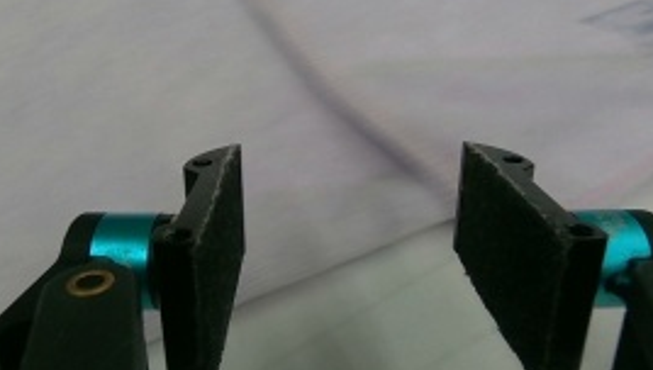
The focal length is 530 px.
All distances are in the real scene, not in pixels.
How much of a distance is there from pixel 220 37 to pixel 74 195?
0.074 metres

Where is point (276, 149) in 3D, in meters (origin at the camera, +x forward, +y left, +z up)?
(0.159, 0.015, 0.011)

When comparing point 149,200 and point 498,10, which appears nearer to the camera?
point 149,200

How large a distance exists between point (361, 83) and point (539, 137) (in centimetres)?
5.5

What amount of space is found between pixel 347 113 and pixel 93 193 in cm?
8.1

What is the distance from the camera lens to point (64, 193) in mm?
157

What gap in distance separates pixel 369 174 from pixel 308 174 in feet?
0.058

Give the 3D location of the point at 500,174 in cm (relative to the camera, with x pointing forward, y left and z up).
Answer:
(8.9, -2.9, 0.2)

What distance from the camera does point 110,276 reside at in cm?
6.9

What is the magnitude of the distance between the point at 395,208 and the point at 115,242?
0.087m

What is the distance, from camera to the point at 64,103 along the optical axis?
0.576 feet

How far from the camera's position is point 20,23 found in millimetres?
199

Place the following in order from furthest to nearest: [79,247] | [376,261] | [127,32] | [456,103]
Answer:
[127,32] → [456,103] → [376,261] → [79,247]

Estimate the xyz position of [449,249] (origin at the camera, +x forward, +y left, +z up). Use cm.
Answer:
(14.1, -3.2, -1.7)

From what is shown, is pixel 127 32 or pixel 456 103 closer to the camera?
pixel 456 103

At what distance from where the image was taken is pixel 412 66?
0.566 feet

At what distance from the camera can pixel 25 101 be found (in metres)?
0.177

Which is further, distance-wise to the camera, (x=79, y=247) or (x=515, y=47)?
(x=515, y=47)

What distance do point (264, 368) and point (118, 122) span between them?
94 mm

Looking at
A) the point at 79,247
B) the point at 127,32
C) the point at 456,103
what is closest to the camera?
the point at 79,247

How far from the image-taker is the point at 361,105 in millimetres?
166

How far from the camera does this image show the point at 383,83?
169mm

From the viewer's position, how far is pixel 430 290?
0.136 metres
